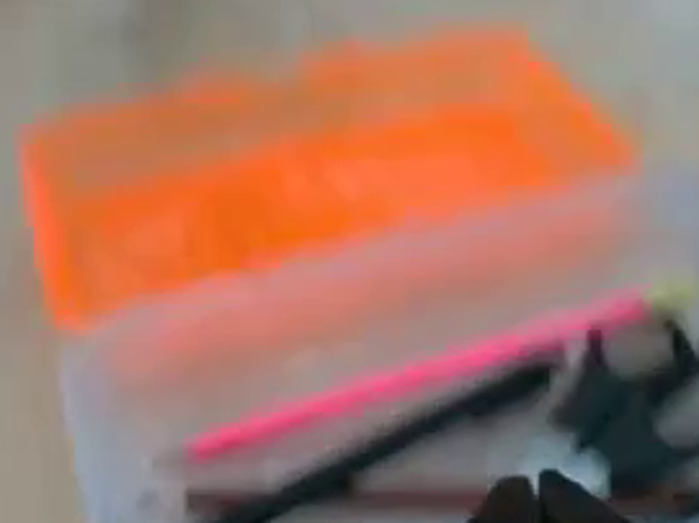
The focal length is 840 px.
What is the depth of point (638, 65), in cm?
41.5
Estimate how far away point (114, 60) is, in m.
0.426
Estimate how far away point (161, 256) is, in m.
0.313
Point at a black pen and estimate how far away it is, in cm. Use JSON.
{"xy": [511, 387], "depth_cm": 25.2}
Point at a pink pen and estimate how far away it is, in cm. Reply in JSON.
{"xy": [540, 336], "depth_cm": 27.5}
